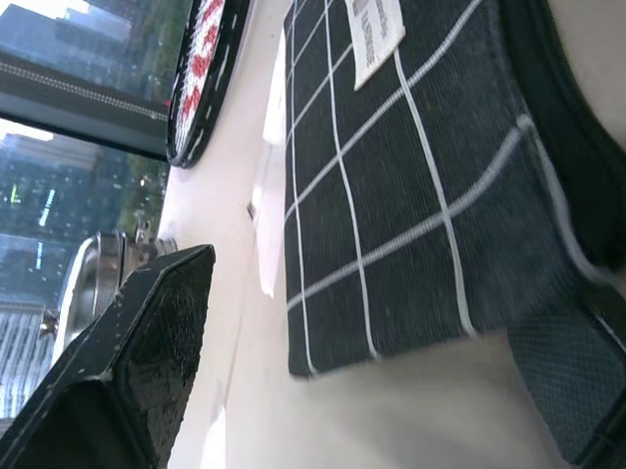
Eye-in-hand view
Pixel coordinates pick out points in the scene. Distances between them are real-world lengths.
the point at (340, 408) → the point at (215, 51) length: 36.5 centimetres.
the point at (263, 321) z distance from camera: 21.5 centimetres.
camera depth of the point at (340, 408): 13.6 centimetres.
